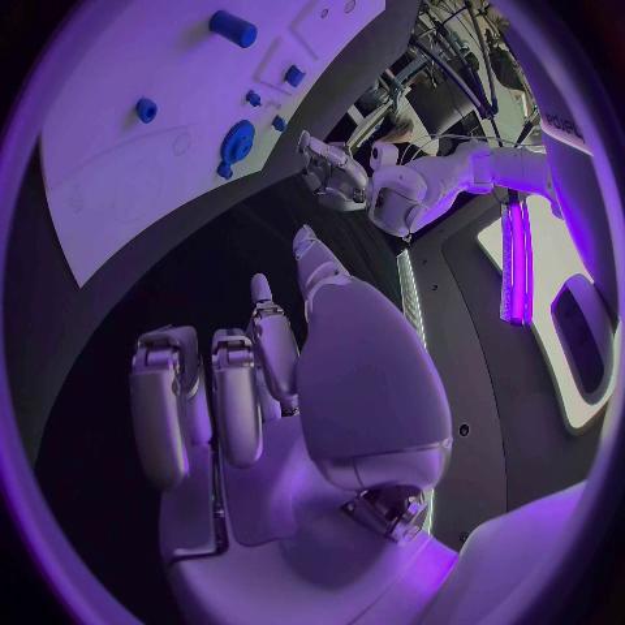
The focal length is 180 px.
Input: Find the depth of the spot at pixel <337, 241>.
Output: 1.31 meters.
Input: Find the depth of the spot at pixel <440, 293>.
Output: 1.46 meters.
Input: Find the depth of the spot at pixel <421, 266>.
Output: 1.87 meters.
